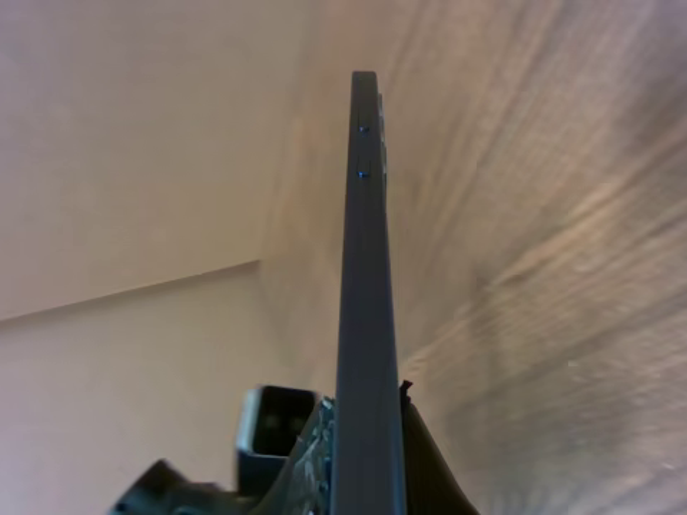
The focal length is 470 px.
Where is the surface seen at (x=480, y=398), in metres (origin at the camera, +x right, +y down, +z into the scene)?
(0.130, 0.133, 0.430)

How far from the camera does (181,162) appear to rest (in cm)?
67.5

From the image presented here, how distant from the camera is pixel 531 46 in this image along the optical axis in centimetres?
28.6

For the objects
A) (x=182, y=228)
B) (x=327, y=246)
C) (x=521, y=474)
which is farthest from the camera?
(x=182, y=228)

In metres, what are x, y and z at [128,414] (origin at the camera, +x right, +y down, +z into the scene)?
(-0.397, 0.290, 0.892)

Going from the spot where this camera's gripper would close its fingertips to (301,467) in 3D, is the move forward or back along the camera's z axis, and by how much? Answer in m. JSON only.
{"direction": "back", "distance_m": 0.027}

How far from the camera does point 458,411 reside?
46.6cm

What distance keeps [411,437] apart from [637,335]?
257 mm

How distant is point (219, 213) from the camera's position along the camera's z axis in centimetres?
82.2

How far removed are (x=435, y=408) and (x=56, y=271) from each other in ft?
2.142

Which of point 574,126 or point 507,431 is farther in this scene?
point 507,431

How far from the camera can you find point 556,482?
364 mm

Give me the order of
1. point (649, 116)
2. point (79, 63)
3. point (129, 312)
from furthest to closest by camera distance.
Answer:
point (129, 312)
point (79, 63)
point (649, 116)

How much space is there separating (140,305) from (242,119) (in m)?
0.543

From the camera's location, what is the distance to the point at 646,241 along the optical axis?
24.9 centimetres

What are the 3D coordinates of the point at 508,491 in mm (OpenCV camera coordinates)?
(156, 220, 424)

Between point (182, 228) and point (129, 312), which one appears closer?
point (182, 228)

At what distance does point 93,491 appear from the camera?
2.696 ft

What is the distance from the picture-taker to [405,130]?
1.410ft

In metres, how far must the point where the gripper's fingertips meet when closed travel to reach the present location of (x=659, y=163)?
0.228

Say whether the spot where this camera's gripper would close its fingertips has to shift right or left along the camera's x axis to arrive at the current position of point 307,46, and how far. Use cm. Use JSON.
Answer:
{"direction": "left", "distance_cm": 5.1}

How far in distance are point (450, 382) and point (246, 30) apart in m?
0.445

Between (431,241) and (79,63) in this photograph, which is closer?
(431,241)

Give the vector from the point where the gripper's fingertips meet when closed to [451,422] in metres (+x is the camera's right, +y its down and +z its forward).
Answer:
(0.108, 0.141, 0.391)

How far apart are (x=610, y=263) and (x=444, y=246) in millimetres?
164

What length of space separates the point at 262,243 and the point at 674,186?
0.809 meters

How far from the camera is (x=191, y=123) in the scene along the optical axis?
2.035 ft
